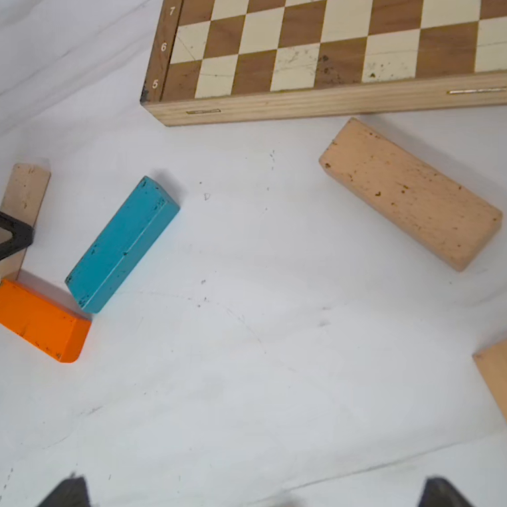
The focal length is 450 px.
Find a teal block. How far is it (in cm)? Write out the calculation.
Location: (151, 208)
Opposite edges: (77, 302), (164, 190)
Apparent span = sqrt((164 - 77)**2 + (302 - 190)**2) = 142 px
Real span ~ 9.0 cm
Depth = focal length * real span / apparent span = 450 * 9.0 / 142 = 28.5 cm
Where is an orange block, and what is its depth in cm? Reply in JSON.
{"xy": [22, 311], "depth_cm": 31.8}
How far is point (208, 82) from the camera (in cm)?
27.0
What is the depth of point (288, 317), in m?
0.24
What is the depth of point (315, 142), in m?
0.26
